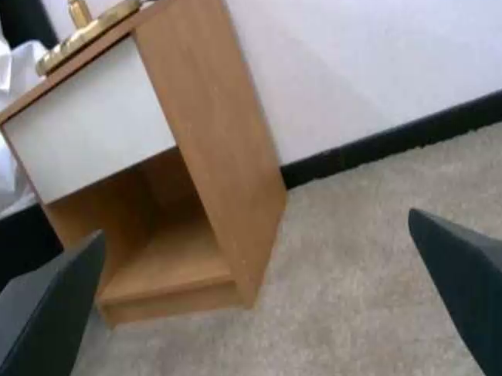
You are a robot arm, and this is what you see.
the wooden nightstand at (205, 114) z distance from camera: 68.2cm
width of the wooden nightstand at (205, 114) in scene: 50.3cm
